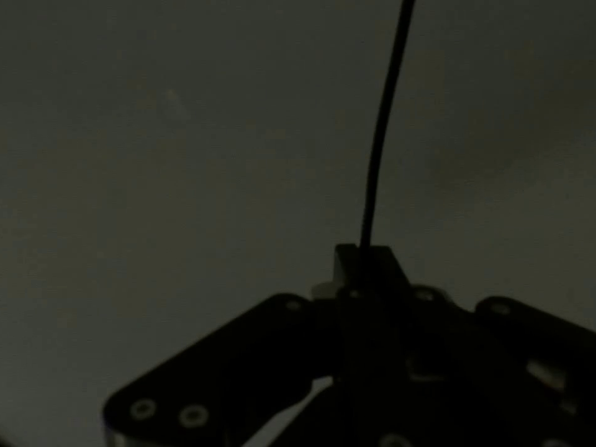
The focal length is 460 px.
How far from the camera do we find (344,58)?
0.522ft

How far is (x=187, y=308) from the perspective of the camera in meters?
0.206

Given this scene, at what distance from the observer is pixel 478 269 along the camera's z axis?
20.5cm

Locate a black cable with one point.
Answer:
(382, 124)

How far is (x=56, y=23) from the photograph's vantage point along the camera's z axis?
14.8 cm

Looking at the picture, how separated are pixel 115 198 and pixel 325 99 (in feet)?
0.295

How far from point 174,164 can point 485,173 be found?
0.122 meters

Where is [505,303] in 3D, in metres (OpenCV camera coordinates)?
(0.055, 0.021, 0.122)

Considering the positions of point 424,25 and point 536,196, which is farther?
point 536,196

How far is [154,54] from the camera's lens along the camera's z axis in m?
0.154

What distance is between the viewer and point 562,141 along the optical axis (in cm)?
18.0

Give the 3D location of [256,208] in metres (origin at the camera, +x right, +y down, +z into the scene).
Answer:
(-0.017, -0.006, 0.184)

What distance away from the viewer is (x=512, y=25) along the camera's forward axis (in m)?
0.158

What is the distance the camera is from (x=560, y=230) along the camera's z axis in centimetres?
19.8

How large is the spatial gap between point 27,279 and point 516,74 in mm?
211

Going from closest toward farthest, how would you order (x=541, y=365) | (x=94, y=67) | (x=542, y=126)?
(x=541, y=365)
(x=94, y=67)
(x=542, y=126)

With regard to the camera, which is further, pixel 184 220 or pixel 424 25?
pixel 184 220

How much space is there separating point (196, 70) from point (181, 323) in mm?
114
